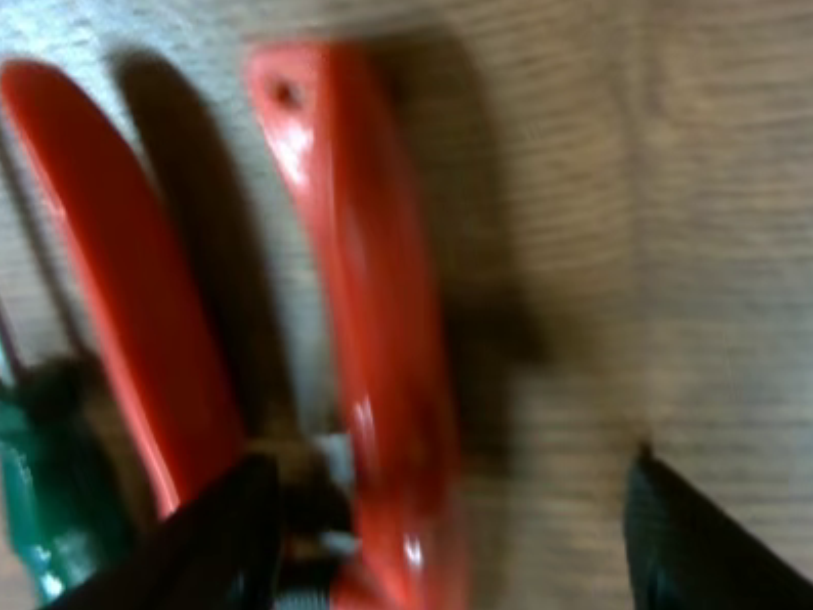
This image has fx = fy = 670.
From the wrist cam's point of view, where is the red-handled pliers at (369, 267) relative to the gripper's aim, horizontally and vertically? (Unit: cm)
left: 1.0, then up: 3.5
Relative to the gripper, how far over to the left or right is the green screwdriver at (27, 461)? (Unit: cm)
left: 6.4
